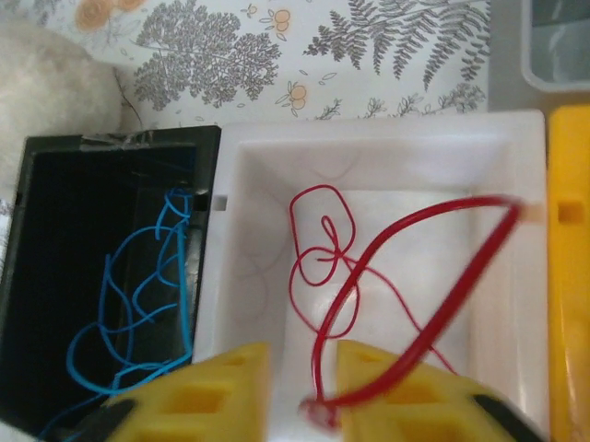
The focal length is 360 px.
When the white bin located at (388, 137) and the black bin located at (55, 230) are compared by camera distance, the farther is the black bin.
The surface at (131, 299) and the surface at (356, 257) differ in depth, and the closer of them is the surface at (356, 257).
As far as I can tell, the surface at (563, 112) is 11.2 centimetres from the camera.
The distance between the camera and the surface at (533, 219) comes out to 11.3 centimetres.
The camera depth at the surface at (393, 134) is 13.2 centimetres.
